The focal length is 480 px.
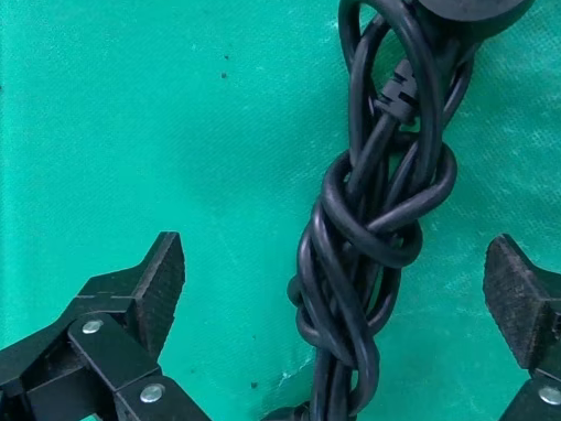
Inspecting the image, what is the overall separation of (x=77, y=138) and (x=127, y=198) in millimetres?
29

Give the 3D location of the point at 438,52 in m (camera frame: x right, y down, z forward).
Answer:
(0.038, -0.038, 0.116)

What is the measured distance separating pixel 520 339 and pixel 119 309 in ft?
0.342

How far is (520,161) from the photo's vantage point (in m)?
0.140

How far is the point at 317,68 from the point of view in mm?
153

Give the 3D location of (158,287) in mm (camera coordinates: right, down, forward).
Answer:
(-34, 21, 135)

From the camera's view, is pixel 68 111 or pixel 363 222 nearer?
pixel 363 222

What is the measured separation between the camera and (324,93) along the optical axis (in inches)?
6.07

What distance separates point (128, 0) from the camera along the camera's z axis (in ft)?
0.541

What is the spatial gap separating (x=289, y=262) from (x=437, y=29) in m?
0.091

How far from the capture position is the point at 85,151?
18.3 cm

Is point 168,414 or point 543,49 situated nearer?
point 168,414

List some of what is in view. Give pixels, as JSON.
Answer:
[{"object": "power cord", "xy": [377, 208]}]

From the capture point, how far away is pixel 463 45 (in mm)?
117

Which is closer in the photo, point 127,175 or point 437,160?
point 437,160

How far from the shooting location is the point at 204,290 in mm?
183

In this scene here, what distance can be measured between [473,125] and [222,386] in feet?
0.444

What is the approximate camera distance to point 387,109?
0.125 meters
